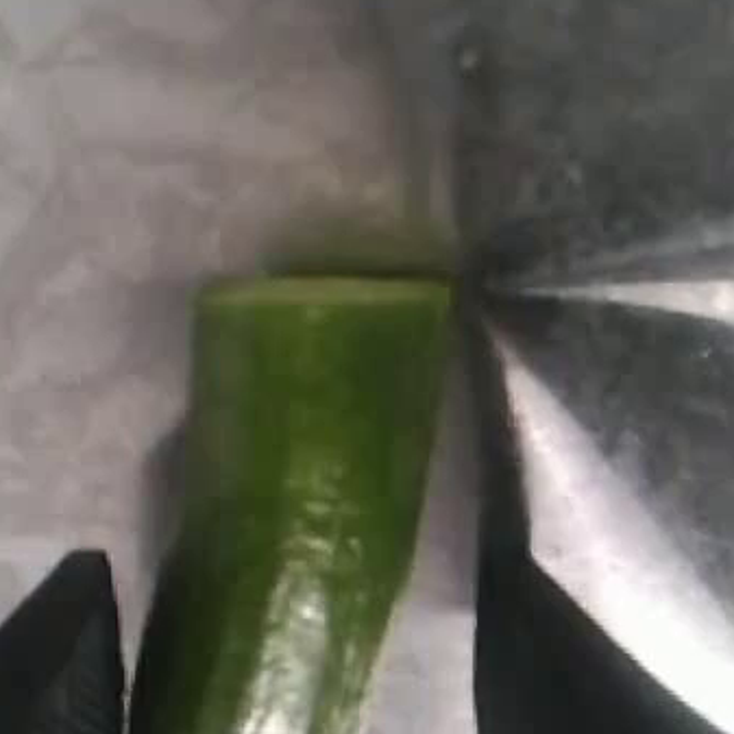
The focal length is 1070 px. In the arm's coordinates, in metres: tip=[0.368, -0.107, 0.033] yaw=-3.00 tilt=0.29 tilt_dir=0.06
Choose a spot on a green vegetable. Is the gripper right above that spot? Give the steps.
Green vegetable: pixel (290, 525)
Spot straight below the gripper: (301, 629)
Gap right in the image ≈ 0.003 m
Gap up in the image ≈ 0.021 m
Image right, in the arm's axes = (cos(yaw), sin(yaw)) = (cos(-3.00), sin(-3.00)) = (-0.990, -0.141)
Image up, in the arm's axes = (-sin(yaw), cos(yaw)) = (0.141, -0.990)
Move = gap right × image right + gap up × image up = 0.003 × (-0.990, -0.141) + 0.021 × (0.141, -0.990) = (0.000, -0.021) m
New position = tip + move = (0.368, -0.107) + (0.000, -0.021) = (0.368, -0.128) m
Length of the move = √(0.000² + (-0.021)²) = 0.021 m
Lined up (within 0.02 m)? 0.021 ≥ 0.02, so no
